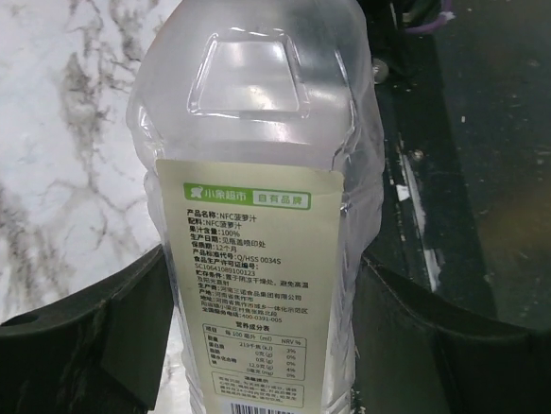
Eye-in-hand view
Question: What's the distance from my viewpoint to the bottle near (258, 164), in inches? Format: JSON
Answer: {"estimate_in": 3.7}

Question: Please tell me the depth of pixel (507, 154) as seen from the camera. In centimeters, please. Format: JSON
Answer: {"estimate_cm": 39.0}

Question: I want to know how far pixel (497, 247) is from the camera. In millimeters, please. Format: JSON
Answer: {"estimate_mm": 367}

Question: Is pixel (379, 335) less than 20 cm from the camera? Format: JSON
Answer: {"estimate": true}

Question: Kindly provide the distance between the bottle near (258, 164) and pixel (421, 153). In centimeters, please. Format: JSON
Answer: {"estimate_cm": 32.2}

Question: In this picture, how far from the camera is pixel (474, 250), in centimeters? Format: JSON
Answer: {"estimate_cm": 36.2}

